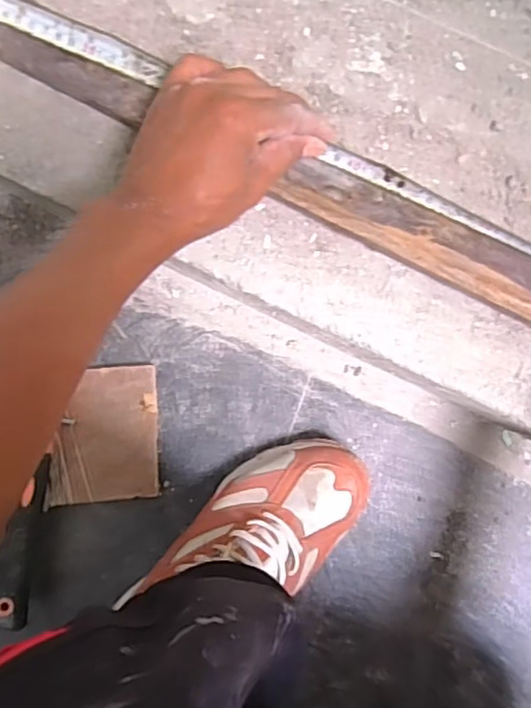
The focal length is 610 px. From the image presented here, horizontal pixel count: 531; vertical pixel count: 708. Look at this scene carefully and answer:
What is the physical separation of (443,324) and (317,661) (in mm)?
349

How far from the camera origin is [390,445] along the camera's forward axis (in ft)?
1.936

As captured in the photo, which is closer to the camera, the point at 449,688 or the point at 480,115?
the point at 480,115

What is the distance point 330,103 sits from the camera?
456mm

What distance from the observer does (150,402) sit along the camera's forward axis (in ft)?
1.860

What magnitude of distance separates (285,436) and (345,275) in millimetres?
190

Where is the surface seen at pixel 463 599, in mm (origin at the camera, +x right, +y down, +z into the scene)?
(190, 234, 592)

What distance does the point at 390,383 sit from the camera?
0.586 metres

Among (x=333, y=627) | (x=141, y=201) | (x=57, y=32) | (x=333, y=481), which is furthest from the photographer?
(x=333, y=627)

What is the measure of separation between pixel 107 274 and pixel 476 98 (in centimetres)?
31.2

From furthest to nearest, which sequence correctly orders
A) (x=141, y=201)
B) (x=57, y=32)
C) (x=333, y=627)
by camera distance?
(x=333, y=627)
(x=57, y=32)
(x=141, y=201)

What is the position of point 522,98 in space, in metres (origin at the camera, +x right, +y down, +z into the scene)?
(0.196, -0.195, 0.456)

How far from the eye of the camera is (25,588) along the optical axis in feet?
1.745

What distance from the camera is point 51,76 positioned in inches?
16.70

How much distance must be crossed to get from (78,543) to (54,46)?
0.416 meters

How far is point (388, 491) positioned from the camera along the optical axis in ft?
1.940

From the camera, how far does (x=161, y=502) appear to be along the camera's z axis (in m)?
0.579

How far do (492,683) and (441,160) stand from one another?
485 mm

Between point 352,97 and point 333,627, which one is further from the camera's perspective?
point 333,627

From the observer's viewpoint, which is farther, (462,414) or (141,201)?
(462,414)

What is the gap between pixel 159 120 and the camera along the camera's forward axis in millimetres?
359

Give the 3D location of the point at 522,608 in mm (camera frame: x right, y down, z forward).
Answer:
(247, 243, 592)

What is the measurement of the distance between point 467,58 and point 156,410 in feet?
1.282
